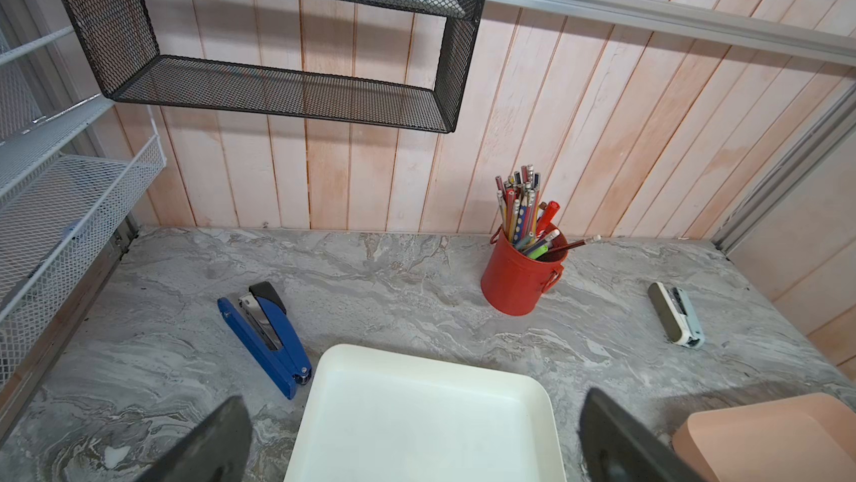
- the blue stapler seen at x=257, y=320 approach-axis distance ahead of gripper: 25.4 cm
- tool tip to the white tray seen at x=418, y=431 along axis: 16.8 cm
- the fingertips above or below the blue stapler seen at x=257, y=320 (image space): Below
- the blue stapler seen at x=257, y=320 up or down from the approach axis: Down
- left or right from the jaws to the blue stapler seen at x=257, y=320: Left
